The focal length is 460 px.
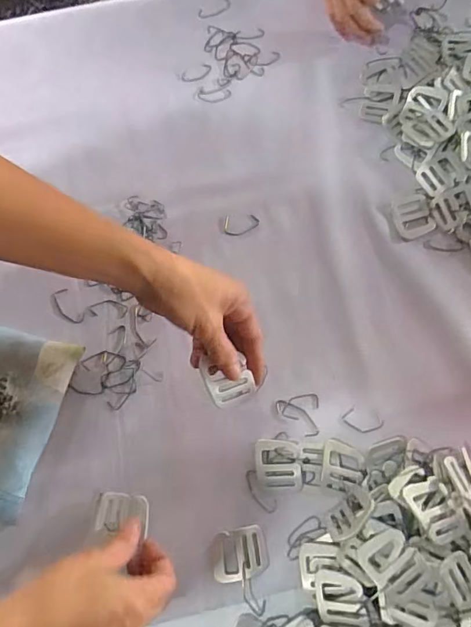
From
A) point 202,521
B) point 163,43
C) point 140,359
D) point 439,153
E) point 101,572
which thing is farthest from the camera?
point 163,43

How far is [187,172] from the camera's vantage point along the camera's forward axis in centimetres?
50.3

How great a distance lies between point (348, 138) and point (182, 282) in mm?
307

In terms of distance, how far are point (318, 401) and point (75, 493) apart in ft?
0.768

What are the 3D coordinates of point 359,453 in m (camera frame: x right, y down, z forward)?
(0.111, 0.125, 0.410)

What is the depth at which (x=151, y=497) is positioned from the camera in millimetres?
407

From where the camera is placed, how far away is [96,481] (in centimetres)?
41.1

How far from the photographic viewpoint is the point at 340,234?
0.481 meters

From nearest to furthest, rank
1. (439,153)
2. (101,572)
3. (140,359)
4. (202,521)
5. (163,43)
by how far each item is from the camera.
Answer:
(101,572) → (202,521) → (140,359) → (439,153) → (163,43)

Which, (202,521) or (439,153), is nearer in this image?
(202,521)

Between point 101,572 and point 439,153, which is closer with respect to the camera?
point 101,572

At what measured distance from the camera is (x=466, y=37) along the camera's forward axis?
55.7 centimetres

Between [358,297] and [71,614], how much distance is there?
1.153ft

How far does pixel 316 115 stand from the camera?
1.736 ft

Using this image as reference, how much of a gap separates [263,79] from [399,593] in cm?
53.7

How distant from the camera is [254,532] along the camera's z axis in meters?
0.392

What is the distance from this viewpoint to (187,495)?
407 mm

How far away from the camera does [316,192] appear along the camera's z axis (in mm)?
493

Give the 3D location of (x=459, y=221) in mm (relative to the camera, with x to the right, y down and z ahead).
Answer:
(233, -96, 477)

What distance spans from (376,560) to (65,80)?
0.588 m

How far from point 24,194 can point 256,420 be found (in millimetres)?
267

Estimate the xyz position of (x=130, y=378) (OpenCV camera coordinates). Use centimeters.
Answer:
(-10.0, 6.1, 43.6)

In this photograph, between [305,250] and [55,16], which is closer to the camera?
[305,250]
